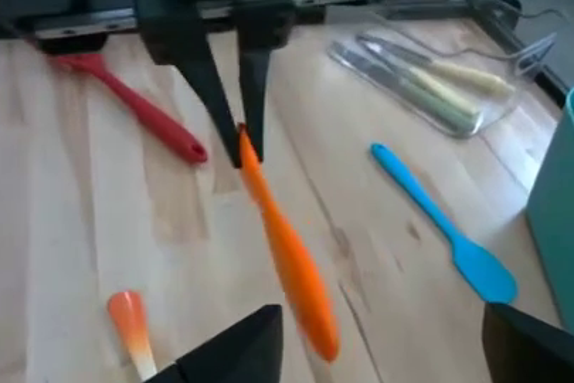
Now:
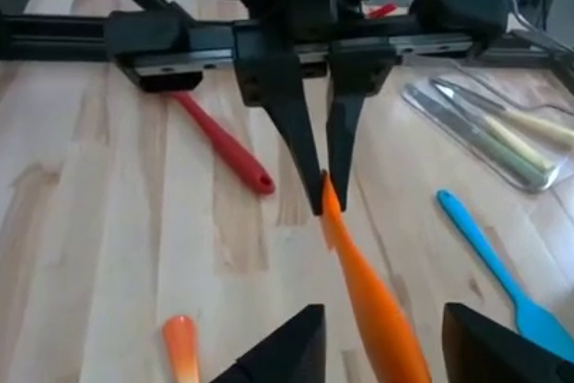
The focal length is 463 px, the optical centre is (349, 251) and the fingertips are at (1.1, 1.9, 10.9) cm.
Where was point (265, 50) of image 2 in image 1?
[167, 7]
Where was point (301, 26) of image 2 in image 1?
out of view
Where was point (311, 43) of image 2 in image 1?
out of view
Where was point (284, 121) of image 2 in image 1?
[194, 77]
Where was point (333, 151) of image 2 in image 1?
[246, 105]
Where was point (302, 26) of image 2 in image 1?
out of view
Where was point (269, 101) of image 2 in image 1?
[178, 59]
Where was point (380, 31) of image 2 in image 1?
out of view
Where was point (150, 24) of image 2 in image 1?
out of view
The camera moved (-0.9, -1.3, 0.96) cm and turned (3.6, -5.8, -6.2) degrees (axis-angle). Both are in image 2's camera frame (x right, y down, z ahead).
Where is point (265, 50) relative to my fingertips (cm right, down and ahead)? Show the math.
Match in image 1: (167, 7)
Lens distortion: small, but the point shifts too little to triangulate reliably
Depth by eye ≈ 20.9 cm
Right of the camera = (x − centre x) × depth / focal length = (265 − 349) × 20.9 / 463 = -3.8 cm
Down from the camera = (y − centre y) × depth / focal length = (50 − 251) × 20.9 / 463 = -9.1 cm
Offset = (right, down, depth) − fingertips = (-3.8, -9.1, 20.9) − (1.1, 1.9, 10.9) = (-4.9, -11.0, 10.0) cm
Between the fingers? no
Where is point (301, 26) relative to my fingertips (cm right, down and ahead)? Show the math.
Match in image 1: out of view, so can't triangulate
Depth by eye ≈ 21.4 cm
Right of the camera = (x − centre x) × depth / focal length = (301 − 349) × 21.4 / 463 = -2.2 cm
Down from the camera = (y − centre y) × depth / focal length = (26 − 251) × 21.4 / 463 = -10.4 cm
Offset = (right, down, depth) − fingertips = (-2.2, -10.4, 21.4) − (1.1, 1.9, 10.9) = (-3.3, -12.3, 10.5) cm
Between the fingers? no
